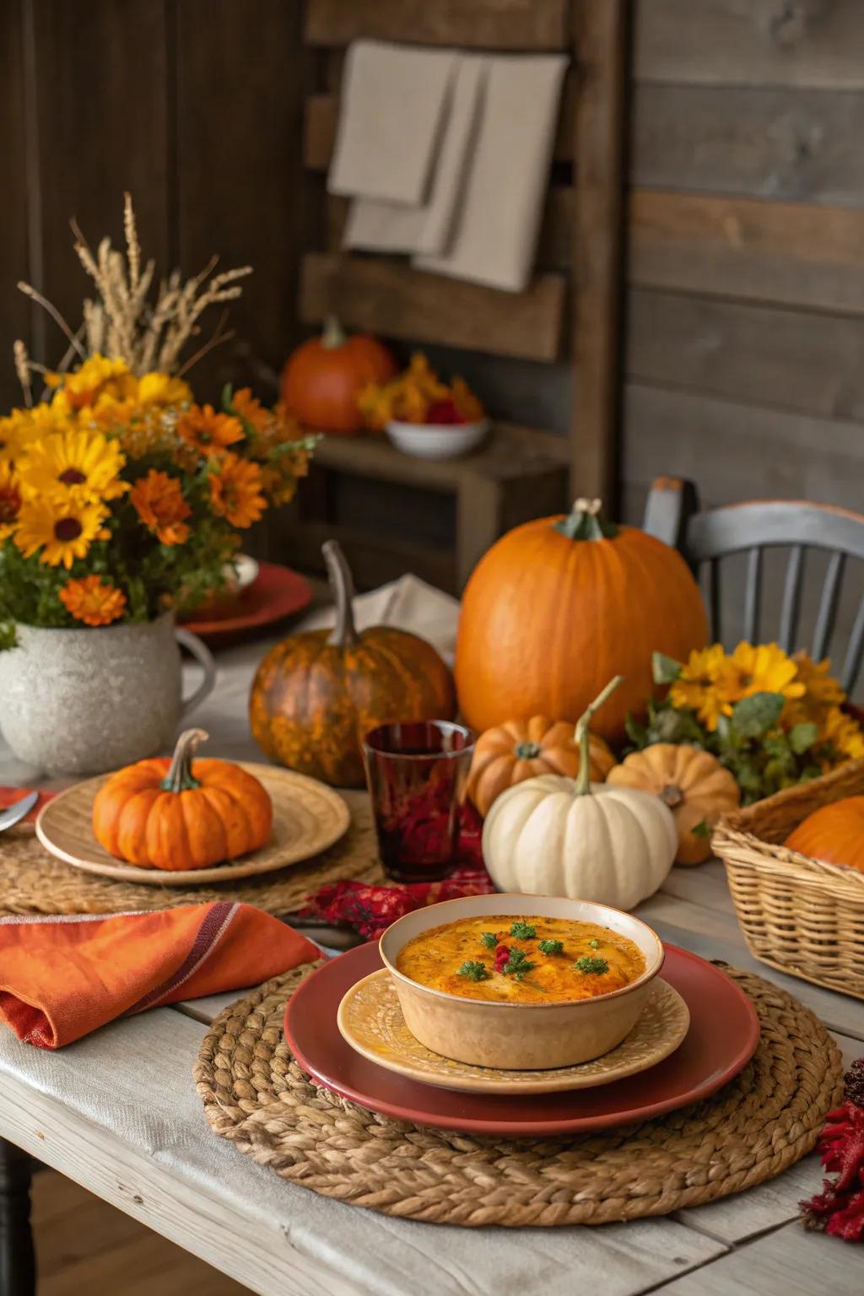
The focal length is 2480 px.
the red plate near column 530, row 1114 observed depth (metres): 1.45
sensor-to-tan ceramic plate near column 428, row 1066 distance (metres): 1.45
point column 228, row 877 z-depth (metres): 1.84
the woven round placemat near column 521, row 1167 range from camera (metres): 1.42
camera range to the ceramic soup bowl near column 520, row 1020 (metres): 1.42
